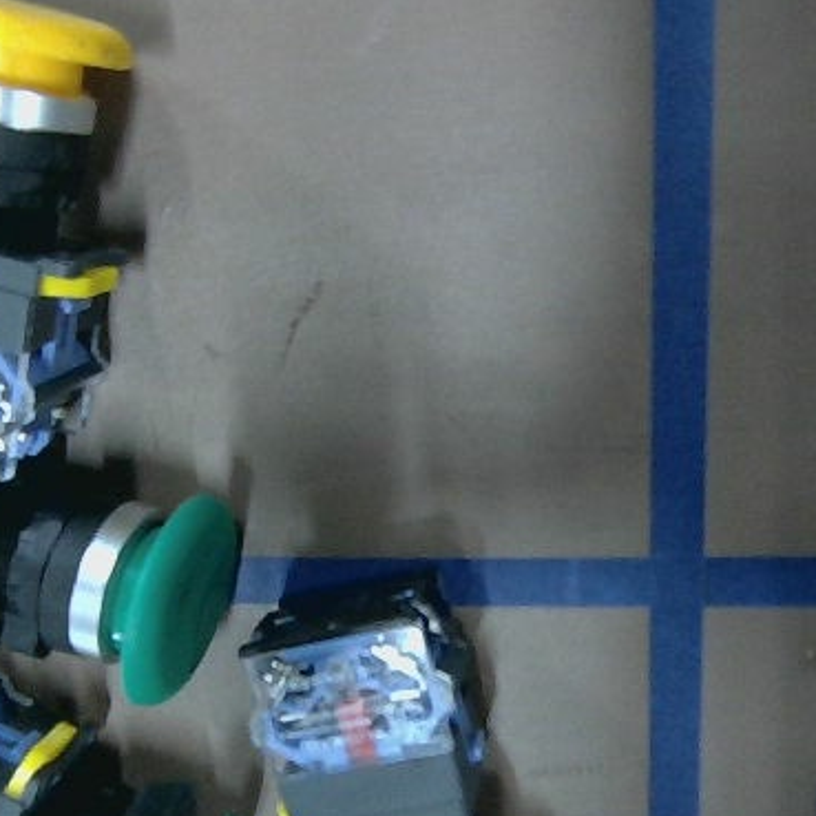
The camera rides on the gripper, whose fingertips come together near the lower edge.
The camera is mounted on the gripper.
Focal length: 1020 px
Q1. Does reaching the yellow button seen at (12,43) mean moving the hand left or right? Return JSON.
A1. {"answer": "left"}

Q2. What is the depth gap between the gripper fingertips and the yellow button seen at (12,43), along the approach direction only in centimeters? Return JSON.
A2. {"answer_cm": 0.9}

